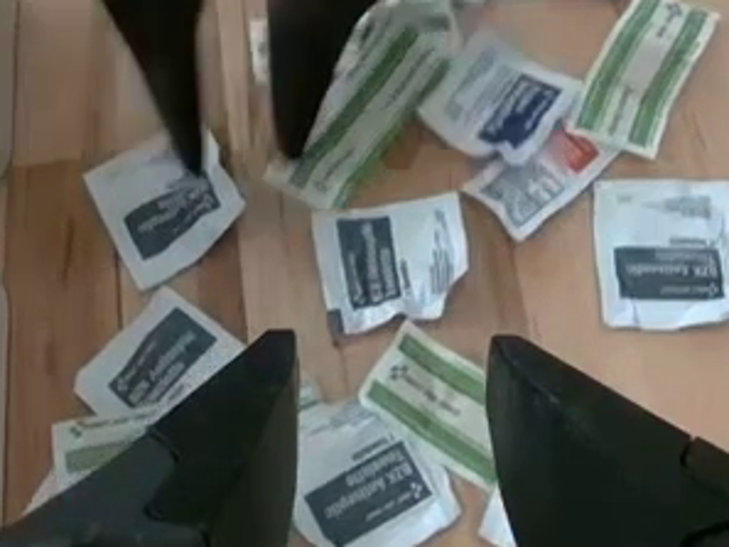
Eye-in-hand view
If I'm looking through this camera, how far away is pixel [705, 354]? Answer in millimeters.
Around 277 millimeters.
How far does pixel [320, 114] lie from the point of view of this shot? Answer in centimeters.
Around 31 centimeters.
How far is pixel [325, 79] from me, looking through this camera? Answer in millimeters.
Around 281 millimeters.
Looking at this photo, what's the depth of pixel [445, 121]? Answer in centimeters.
Around 31 centimeters.
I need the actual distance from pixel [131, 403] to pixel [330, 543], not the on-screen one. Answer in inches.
Around 3 inches.
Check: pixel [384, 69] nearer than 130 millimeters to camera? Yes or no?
No.
